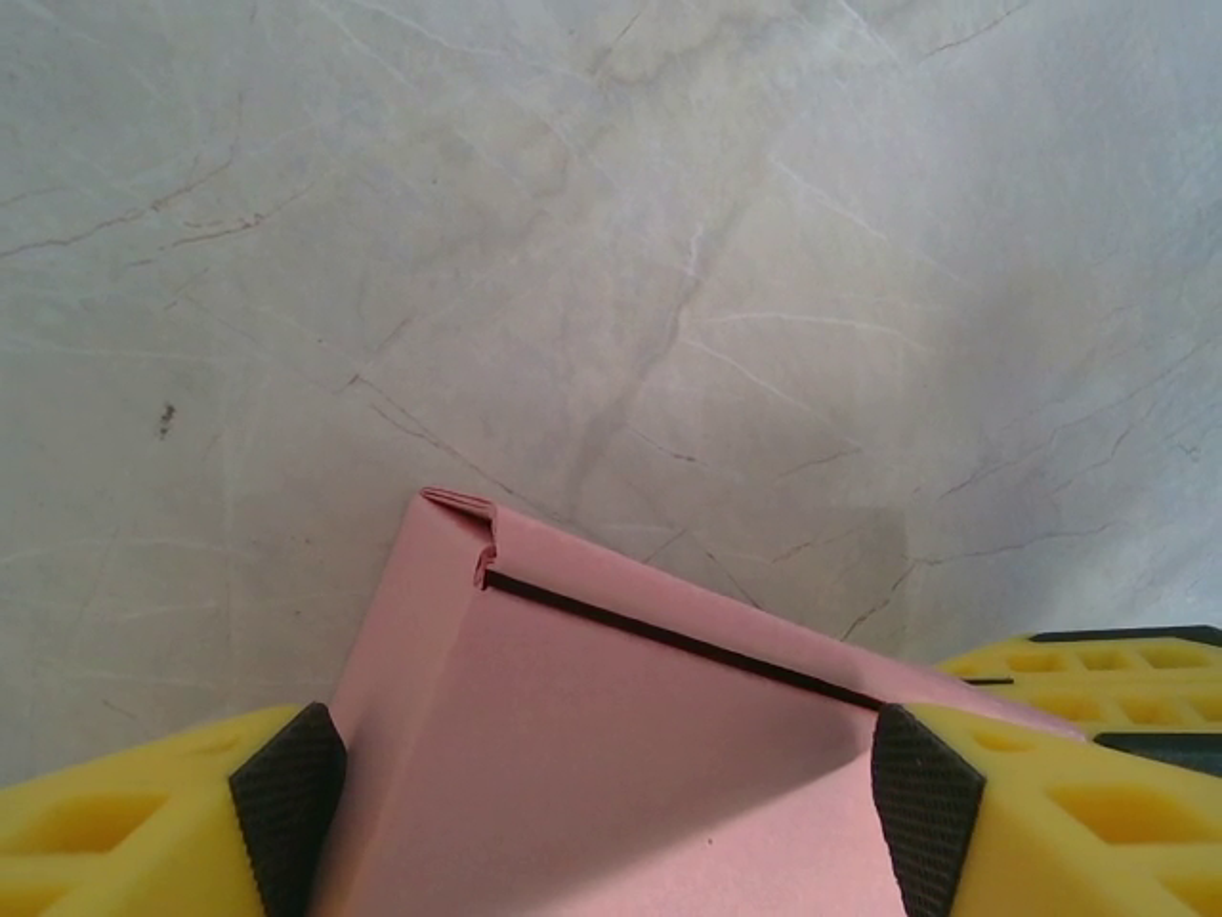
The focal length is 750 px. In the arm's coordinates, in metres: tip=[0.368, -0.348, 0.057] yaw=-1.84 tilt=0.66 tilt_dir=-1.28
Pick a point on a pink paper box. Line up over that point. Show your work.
Pink paper box: pixel (611, 744)
Where the gripper would land: (606, 744)
Error right in the picture ≈ -0.005 m
Error up in the picture ≈ 0.006 m
Picture right, in the arm's axes = (cos(yaw), sin(yaw)) = (cos(-1.84), sin(-1.84)) = (-0.266, -0.964)
Picture up, in the arm's axes = (-sin(yaw), cos(yaw)) = (0.964, -0.266)
Move = error right × picture right + error up × picture up = -0.005 × (-0.266, -0.964) + 0.006 × (0.964, -0.266) = (0.007, 0.003) m
Target = tip + move = (0.368, -0.348) + (0.007, 0.003) = (0.375, -0.345) m
Length of the move = √(0.007² + 0.003²) = 0.008 m
Already lined up (within 0.02 m)? 0.008 < 0.02, so yes
